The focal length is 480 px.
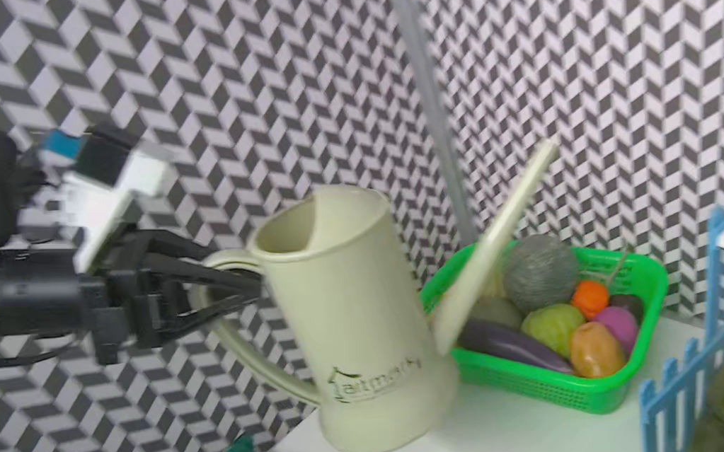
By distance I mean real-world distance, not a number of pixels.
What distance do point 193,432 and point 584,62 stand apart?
2.290ft

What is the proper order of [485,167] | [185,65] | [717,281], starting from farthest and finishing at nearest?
[485,167] → [185,65] → [717,281]

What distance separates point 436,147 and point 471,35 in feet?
0.674

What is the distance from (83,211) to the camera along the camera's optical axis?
15.81 inches

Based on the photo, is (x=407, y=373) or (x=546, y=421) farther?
(x=546, y=421)

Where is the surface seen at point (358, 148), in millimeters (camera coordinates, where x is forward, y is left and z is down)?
(801, -3, -115)

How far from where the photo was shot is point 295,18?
700 mm

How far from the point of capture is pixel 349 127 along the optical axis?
0.783 metres

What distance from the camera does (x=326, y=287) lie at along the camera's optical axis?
389mm

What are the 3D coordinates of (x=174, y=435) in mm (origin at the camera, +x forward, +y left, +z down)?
(699, 232, 257)

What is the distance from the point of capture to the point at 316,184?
2.529 feet

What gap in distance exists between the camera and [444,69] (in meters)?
0.784

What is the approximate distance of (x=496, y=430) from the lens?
23.15 inches

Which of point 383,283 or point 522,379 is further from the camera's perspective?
point 522,379

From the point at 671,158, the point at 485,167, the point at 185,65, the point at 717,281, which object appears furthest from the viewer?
the point at 485,167

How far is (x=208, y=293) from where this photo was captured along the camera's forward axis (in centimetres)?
45.4

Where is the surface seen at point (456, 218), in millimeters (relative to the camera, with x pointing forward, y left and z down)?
(919, -187, -13)

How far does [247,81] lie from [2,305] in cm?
37.8

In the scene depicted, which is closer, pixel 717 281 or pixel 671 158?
pixel 717 281

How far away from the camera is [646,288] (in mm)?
615

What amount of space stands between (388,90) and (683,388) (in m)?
0.604

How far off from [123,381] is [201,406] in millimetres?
102

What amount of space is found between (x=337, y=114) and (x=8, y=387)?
0.477 metres
